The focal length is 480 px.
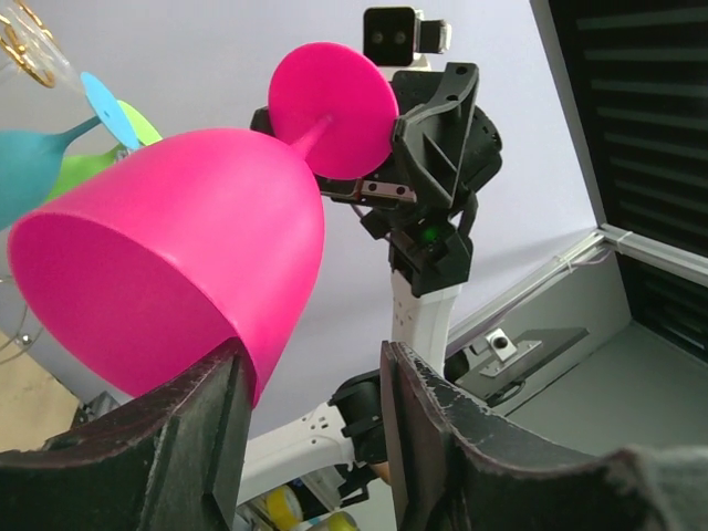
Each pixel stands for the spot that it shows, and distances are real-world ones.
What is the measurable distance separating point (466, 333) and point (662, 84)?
186.0 centimetres

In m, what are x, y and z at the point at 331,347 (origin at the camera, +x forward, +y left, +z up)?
(0.863, 0.042, -0.150)

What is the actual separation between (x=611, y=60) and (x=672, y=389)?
2061 mm

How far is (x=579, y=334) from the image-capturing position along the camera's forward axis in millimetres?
818

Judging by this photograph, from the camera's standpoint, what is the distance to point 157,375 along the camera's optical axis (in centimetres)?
16.4

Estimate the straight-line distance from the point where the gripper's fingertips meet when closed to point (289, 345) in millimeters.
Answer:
703

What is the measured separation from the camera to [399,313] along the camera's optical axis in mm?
483

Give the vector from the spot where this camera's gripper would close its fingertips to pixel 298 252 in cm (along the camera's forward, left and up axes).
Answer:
(0.8, 0.7, 3.0)

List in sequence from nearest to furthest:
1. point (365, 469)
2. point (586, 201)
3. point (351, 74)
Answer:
1. point (351, 74)
2. point (365, 469)
3. point (586, 201)

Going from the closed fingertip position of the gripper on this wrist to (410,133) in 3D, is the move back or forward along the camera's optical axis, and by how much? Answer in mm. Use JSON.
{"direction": "forward", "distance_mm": 98}

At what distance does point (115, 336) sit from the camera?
163 millimetres

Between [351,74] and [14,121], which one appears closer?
[351,74]

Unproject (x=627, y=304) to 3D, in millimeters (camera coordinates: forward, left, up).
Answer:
(3362, -1922, -277)

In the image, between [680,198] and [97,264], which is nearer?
[97,264]

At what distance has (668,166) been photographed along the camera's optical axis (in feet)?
7.629

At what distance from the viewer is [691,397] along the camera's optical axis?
2.911 metres

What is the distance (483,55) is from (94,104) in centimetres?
58.2

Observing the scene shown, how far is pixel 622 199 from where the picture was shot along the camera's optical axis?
2.750m

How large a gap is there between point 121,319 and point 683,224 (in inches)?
115.13

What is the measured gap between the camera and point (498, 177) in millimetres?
833

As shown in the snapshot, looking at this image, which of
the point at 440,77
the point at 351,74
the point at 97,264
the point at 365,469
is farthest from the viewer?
the point at 365,469

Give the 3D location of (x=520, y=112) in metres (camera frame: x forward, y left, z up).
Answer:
(0.803, -0.278, 0.257)

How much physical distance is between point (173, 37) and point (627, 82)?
7.440 feet

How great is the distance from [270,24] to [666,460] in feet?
2.405

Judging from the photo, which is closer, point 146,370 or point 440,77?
point 146,370

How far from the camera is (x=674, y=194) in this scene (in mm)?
2398

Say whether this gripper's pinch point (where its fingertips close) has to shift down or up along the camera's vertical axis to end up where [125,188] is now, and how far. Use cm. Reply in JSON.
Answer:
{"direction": "up", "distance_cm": 4.6}
